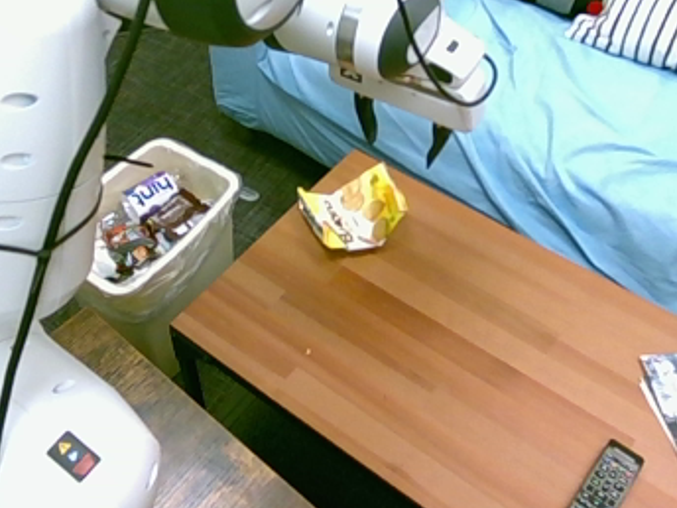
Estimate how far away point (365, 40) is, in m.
0.74
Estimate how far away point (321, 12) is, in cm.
75.1
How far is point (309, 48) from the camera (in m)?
0.78
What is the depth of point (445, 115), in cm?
90.8
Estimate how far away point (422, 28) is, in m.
0.75
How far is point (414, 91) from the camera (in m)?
0.91
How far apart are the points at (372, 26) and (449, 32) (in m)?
0.17
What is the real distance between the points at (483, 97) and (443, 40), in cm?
8.7
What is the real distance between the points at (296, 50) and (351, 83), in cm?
18.7
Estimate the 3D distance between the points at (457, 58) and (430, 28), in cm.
9.2
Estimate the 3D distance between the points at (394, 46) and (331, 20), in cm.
6.7
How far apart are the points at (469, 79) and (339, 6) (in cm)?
20.3
